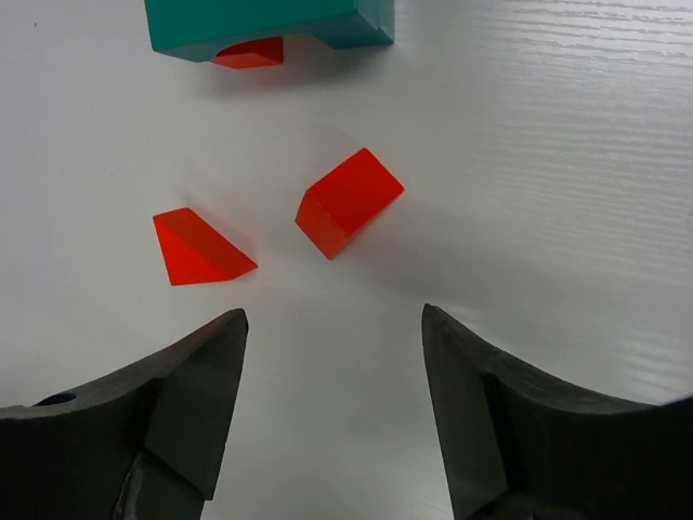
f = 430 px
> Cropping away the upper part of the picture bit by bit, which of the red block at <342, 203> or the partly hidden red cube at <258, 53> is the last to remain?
the red block
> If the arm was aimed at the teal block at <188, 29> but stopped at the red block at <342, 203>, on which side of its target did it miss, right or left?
right
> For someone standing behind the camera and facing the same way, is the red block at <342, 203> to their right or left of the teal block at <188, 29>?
right
